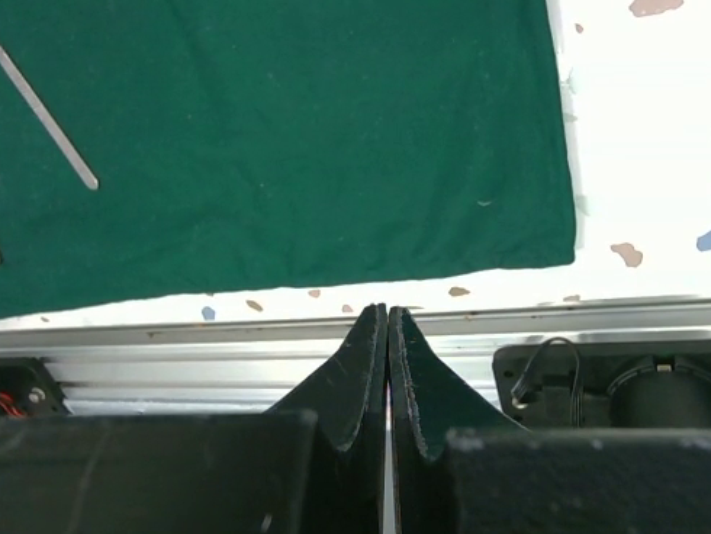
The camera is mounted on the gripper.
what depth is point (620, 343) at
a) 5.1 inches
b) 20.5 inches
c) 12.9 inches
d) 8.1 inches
c
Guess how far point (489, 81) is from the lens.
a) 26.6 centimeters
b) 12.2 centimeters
a
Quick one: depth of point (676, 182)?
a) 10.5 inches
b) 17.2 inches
a
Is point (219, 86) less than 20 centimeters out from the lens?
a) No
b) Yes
a
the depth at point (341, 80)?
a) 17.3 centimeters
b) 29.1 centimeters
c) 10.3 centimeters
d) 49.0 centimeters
b
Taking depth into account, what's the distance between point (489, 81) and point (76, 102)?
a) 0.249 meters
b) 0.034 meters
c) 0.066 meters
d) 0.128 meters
a
